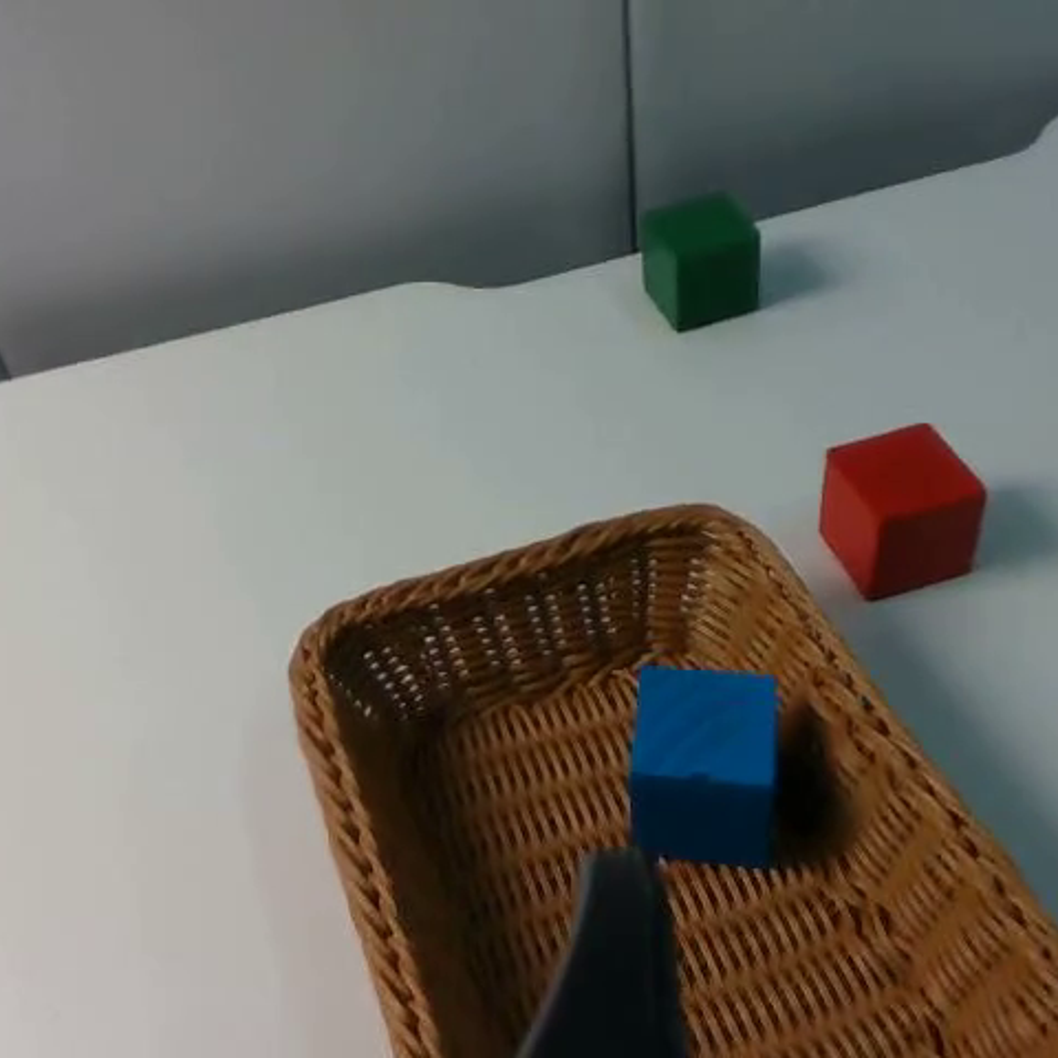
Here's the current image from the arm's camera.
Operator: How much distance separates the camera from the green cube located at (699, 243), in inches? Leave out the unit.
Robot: 28.3
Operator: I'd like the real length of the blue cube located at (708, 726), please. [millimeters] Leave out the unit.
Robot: 69
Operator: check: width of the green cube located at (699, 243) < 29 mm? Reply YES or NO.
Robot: NO
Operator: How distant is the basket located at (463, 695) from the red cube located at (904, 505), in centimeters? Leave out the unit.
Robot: 20.0
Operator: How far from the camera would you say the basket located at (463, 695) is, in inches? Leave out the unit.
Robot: 22.1
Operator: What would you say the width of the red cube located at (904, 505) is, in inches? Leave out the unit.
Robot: 2.8
